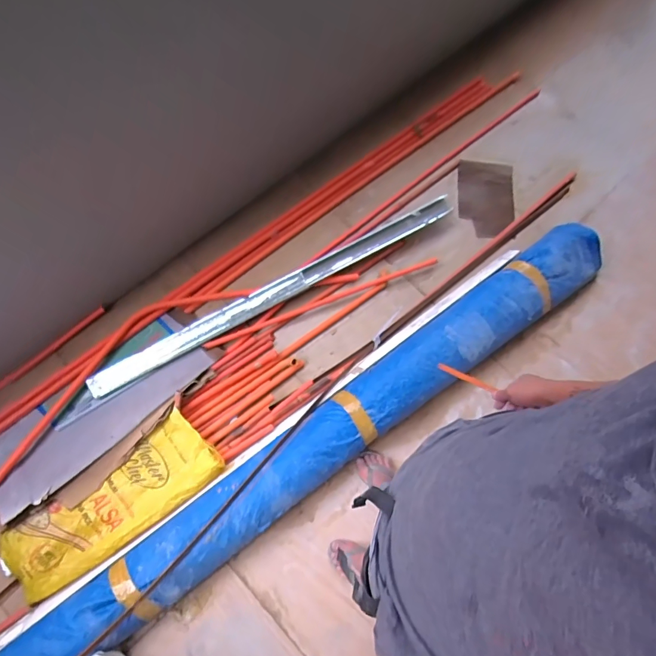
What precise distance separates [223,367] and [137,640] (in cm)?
86.0

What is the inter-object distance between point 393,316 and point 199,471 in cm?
87.0

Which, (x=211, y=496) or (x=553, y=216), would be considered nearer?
(x=211, y=496)

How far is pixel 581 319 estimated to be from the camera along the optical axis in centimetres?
155.7

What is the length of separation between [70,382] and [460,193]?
1616mm

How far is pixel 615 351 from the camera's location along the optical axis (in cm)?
158.5

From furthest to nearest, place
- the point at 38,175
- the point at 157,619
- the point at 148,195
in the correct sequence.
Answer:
1. the point at 148,195
2. the point at 38,175
3. the point at 157,619

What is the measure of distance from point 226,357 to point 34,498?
0.71 meters

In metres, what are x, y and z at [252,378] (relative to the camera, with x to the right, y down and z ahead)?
(-0.262, 0.182, 1.389)

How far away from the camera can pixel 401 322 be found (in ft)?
5.06

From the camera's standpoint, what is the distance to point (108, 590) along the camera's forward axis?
1016 millimetres

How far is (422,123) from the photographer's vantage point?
6.243 ft

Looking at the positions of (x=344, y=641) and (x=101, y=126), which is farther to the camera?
(x=101, y=126)

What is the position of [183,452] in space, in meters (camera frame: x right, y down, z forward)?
(-0.457, 0.398, 1.231)

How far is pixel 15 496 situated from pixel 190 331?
0.72 metres

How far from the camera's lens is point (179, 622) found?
108.0 centimetres

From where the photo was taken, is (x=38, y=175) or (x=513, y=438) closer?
(x=513, y=438)

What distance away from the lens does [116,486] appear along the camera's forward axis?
1.17 metres

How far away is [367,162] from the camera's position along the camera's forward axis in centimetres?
185.1

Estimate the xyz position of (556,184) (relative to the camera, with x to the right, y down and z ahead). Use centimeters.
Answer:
(94.4, -57.7, 186.6)

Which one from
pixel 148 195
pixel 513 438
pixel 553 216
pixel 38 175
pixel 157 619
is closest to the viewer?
pixel 513 438

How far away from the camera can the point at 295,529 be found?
1221 millimetres

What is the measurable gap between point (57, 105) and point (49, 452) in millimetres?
997
